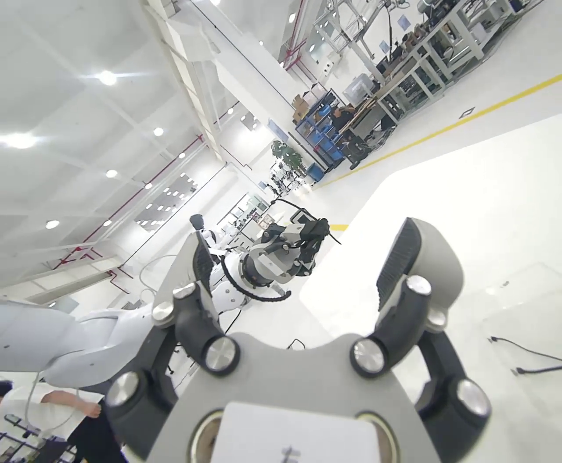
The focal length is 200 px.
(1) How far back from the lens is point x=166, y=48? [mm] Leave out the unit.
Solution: 4286
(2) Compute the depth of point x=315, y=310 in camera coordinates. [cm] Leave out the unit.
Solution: 51.4
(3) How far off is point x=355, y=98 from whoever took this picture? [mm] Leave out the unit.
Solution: 3884
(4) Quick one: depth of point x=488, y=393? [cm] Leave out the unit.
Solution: 19.9
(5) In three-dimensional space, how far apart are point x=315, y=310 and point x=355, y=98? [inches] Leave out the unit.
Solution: 173.0
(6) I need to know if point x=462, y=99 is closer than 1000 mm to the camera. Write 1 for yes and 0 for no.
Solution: 0
